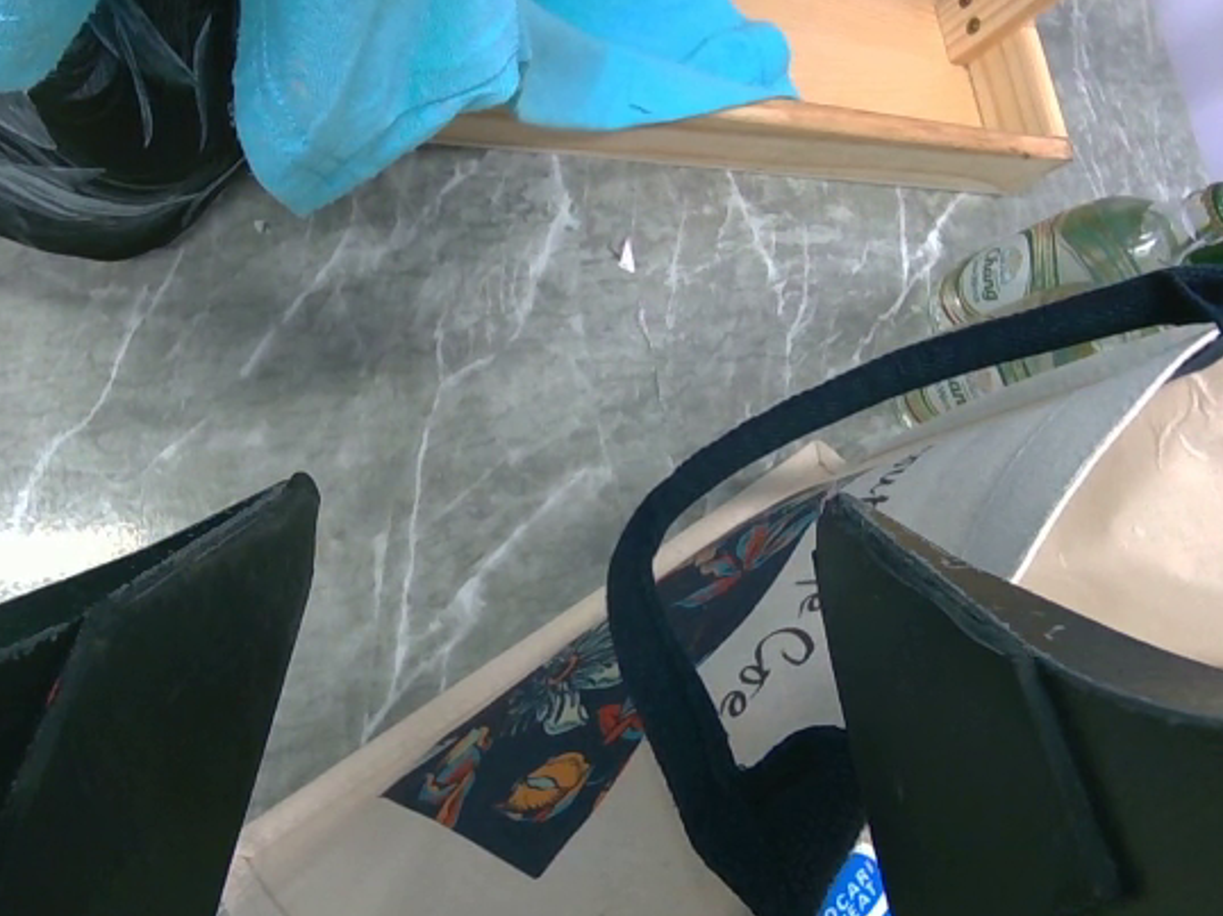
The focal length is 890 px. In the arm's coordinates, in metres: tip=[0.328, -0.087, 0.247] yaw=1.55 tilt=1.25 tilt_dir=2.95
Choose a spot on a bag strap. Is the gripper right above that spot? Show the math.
Bag strap: at (774, 826)
Going straight down, the gripper lands at: (311, 615)
Error right in the image ~ 0.028 m
Error up in the image ~ -0.048 m
Image right, in the arm's axes = (cos(yaw), sin(yaw)) = (cos(1.55), sin(1.55)) = (0.021, 1.000)
Image up, in the arm's axes = (-sin(yaw), cos(yaw)) = (-1.000, 0.021)
Move = error right * image right + error up * image up = 0.028 * (0.021, 1.000) + (-0.048) * (-1.000, 0.021) = (0.049, 0.027) m
Target = tip + move = (0.328, -0.087) + (0.049, 0.027) = (0.377, -0.060) m
Length of the move = sqrt(0.049**2 + 0.027**2) = 0.056 m
Lined up (within 0.02 m)? 0.056 >= 0.02, so no
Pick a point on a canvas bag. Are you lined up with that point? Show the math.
Canvas bag: at (339, 862)
Going straight down, the gripper lands at: (311, 615)
Error right in the image ~ 0.010 m
Error up in the image ~ -0.082 m
Image right, in the arm's axes = (cos(yaw), sin(yaw)) = (cos(1.55), sin(1.55)) = (0.021, 1.000)
Image up, in the arm's axes = (-sin(yaw), cos(yaw)) = (-1.000, 0.021)
Move = error right * image right + error up * image up = 0.010 * (0.021, 1.000) + (-0.082) * (-1.000, 0.021) = (0.082, 0.008) m
Target = tip + move = (0.328, -0.087) + (0.082, 0.008) = (0.410, -0.079) m
Length of the move = sqrt(0.082**2 + 0.008**2) = 0.082 m
Lined up (within 0.02 m)? 0.082 >= 0.02, so no
